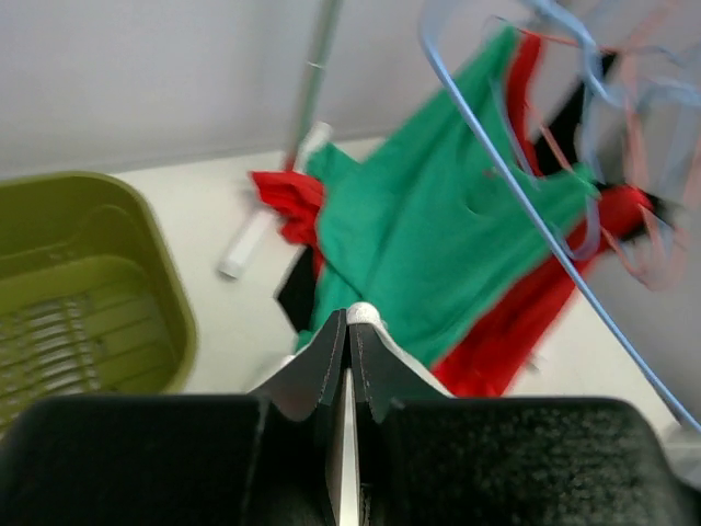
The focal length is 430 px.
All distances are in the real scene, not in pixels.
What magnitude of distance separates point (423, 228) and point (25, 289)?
1.668 ft

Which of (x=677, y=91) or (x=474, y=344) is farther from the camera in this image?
(x=677, y=91)

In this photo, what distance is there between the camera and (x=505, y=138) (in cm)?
55.0

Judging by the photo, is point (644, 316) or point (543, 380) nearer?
point (543, 380)

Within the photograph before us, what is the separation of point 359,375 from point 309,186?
59.1 centimetres

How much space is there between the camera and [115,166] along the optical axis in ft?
2.199

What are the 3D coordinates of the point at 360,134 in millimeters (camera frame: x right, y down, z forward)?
(17, -275, 873)

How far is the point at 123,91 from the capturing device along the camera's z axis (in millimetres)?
585

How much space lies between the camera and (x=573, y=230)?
43.2cm

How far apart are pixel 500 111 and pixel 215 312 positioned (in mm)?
464

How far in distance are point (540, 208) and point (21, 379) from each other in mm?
590

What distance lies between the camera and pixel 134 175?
0.663 metres

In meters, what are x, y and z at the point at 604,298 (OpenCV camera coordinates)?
(0.501, 0.057, 0.850)

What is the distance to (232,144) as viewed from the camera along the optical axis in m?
0.755

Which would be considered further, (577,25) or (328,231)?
(577,25)

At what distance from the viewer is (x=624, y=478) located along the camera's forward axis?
0.030 metres

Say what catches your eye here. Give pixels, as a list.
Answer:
- hanger (515, 186)

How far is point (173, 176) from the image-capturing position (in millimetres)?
682
